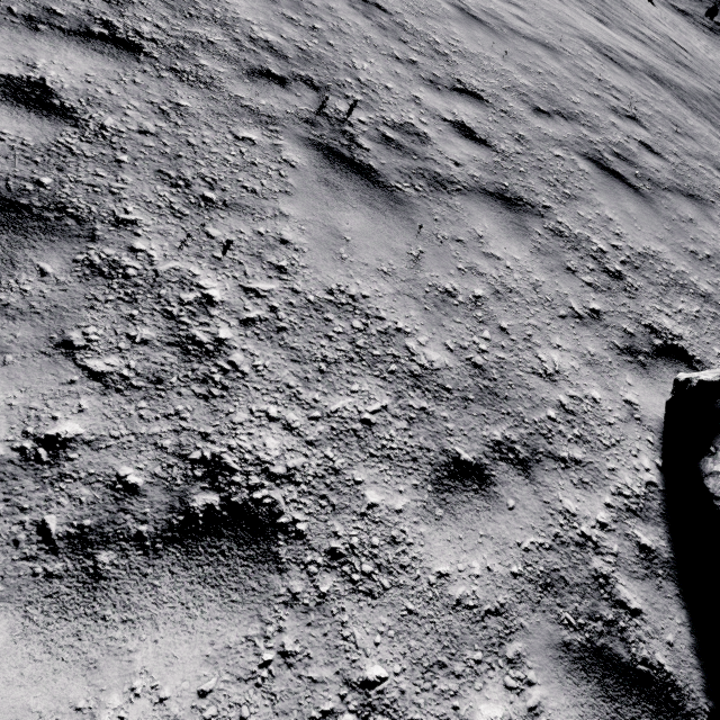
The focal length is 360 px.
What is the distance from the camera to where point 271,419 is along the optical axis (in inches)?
78.8

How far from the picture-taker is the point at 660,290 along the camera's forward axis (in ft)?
13.1

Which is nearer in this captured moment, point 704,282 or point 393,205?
point 393,205

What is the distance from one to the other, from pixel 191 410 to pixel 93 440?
1.42 feet

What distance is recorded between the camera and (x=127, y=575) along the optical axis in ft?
4.88

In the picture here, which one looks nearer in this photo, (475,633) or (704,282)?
(475,633)

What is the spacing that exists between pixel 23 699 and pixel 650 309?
5.15 meters

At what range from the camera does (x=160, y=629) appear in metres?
1.44

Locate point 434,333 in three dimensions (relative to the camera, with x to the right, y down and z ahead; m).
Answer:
(0.56, -0.20, 2.69)

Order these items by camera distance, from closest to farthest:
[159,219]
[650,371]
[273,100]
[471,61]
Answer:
[159,219] < [650,371] < [273,100] < [471,61]

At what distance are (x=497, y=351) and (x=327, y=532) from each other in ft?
6.01

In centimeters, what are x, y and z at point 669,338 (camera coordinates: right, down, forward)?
(308, -22, 358)

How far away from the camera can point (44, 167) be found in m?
2.32

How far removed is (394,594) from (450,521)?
49 cm

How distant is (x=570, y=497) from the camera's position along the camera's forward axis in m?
2.33

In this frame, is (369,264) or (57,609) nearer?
(57,609)

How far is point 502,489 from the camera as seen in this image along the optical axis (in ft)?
7.27

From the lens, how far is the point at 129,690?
4.36ft

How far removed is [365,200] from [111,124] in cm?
198

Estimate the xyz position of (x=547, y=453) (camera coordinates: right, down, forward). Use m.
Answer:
(1.28, 0.64, 2.45)

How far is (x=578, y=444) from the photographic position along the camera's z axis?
2574 millimetres

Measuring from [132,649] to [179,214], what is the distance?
2415 mm

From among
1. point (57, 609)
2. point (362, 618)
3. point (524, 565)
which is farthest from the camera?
point (524, 565)
